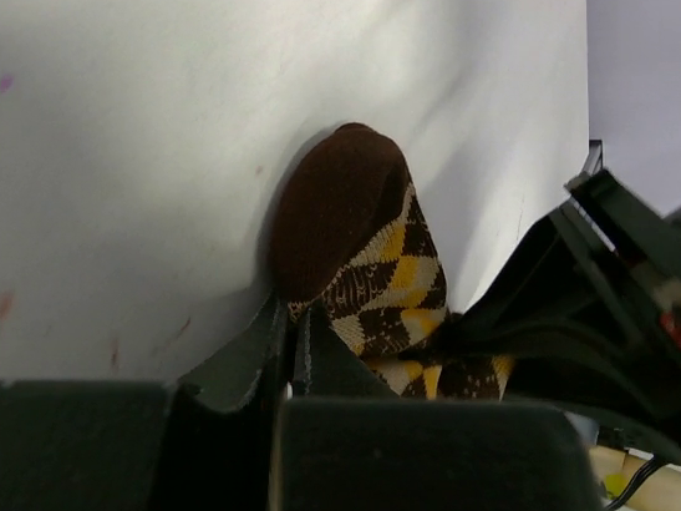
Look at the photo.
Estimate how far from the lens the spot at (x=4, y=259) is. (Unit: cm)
The depth is 8.9 cm.

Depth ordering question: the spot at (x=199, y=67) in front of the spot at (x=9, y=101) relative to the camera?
no

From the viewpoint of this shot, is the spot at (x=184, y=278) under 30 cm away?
yes

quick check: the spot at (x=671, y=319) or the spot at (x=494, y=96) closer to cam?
The spot at (x=671, y=319) is closer.

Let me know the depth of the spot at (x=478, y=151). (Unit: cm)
Maybe 27.5 cm.

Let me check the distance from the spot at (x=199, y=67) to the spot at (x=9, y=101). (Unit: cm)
About 4.6 cm apart.

